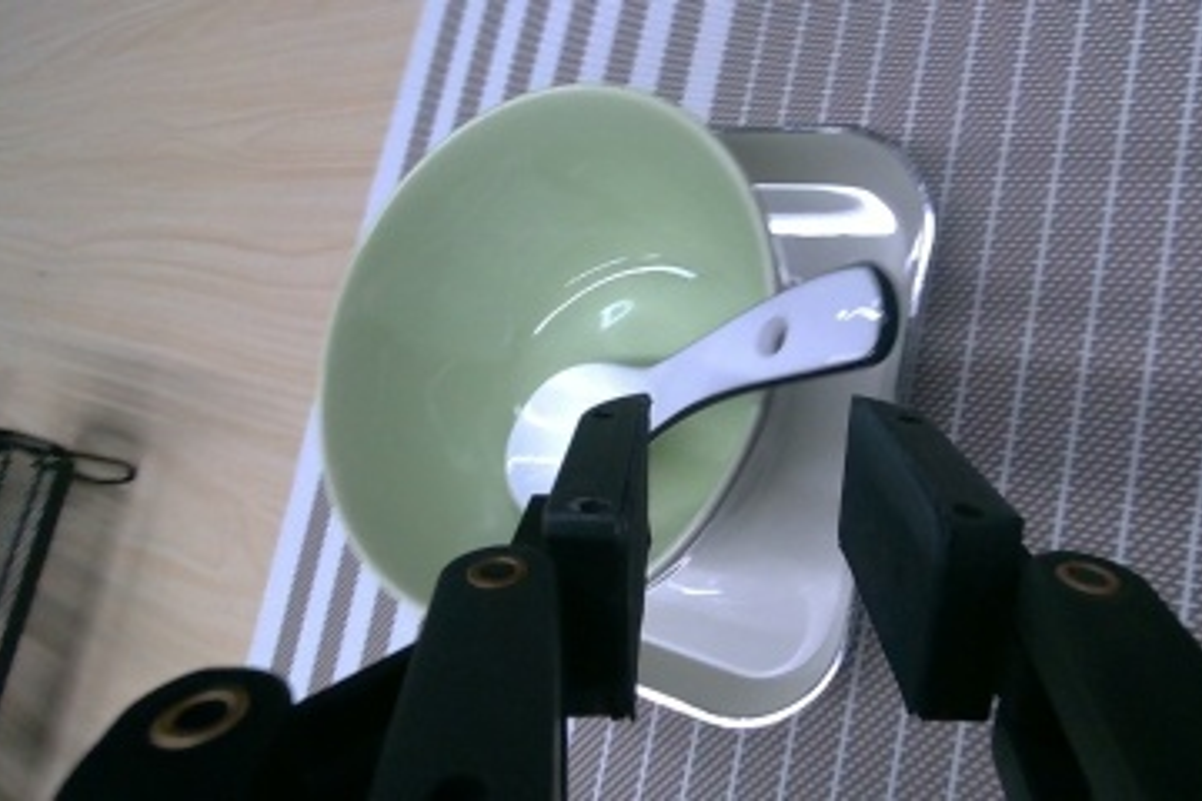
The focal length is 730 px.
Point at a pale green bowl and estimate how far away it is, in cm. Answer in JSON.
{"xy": [565, 248], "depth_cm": 20.4}
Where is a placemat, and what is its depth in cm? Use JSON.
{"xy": [1116, 128], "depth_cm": 17.5}
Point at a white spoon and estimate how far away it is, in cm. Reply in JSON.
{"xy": [823, 328], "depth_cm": 11.4}
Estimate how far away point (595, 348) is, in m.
0.214
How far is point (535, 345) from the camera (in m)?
0.215
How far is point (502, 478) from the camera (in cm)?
20.3
